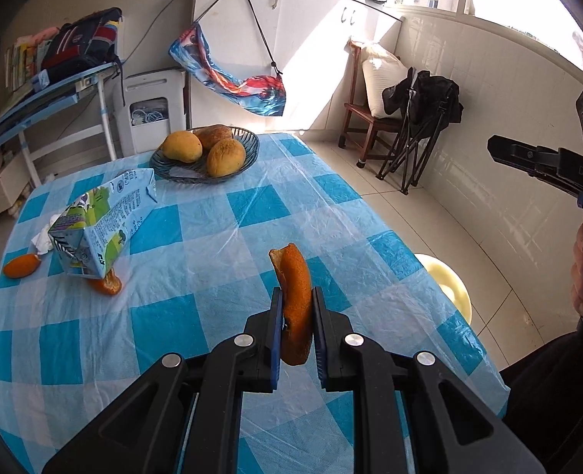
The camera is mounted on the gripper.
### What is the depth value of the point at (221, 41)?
0.745 m.

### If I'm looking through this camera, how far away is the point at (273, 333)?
0.084 m.

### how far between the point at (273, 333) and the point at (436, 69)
1.465 m.

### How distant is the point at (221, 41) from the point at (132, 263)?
1.068 m.

